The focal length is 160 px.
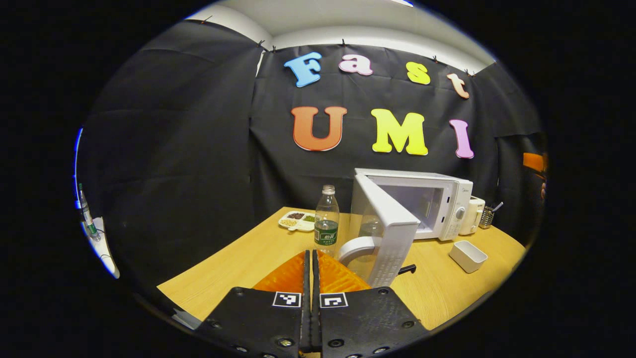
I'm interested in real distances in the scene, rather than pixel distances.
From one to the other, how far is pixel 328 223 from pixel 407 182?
0.25 meters

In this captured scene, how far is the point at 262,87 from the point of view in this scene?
772mm

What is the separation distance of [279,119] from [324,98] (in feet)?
0.94

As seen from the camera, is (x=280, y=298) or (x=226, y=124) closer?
(x=280, y=298)

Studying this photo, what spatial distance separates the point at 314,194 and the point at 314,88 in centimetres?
69.6

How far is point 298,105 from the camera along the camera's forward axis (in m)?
0.80

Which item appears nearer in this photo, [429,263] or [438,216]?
[429,263]

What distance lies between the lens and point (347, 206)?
2.629ft

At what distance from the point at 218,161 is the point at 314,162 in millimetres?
482

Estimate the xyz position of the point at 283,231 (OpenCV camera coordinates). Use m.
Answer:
(-0.111, 0.197, 0.510)

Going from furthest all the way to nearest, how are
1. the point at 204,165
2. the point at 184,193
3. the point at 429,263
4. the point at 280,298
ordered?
the point at 204,165, the point at 184,193, the point at 429,263, the point at 280,298

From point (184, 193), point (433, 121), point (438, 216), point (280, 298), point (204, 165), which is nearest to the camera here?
point (280, 298)

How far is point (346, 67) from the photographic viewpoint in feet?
2.47

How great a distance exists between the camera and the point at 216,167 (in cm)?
64.0

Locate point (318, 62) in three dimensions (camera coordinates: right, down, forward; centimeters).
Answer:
(1.6, -88.2, 76.7)

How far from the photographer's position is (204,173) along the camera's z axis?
59.1 cm

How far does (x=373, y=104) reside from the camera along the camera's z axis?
2.529 feet

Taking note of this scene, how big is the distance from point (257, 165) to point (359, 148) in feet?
1.83

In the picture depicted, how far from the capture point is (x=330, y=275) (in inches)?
3.91

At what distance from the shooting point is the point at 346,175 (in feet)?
2.63

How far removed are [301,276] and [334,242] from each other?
0.28 m

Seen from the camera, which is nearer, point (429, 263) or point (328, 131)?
point (429, 263)

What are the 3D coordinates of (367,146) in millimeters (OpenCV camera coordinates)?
(274, -206, 793)
